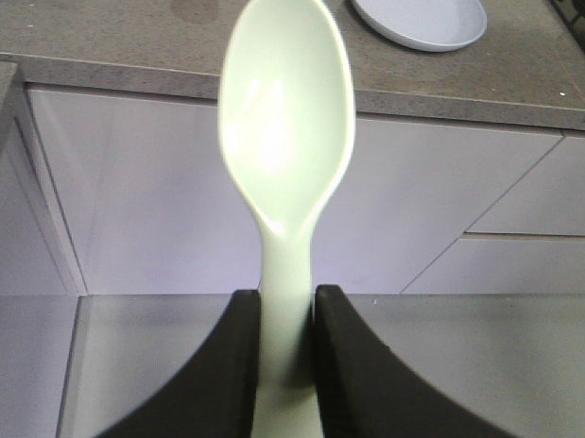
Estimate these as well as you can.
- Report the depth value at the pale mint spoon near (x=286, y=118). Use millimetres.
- 134 mm
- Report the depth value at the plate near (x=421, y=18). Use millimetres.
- 722 mm
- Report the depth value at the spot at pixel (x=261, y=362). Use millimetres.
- 110 mm
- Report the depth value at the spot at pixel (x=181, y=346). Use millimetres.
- 1231 mm
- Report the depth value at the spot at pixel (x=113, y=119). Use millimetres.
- 629 mm
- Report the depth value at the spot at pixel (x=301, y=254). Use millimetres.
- 118 mm
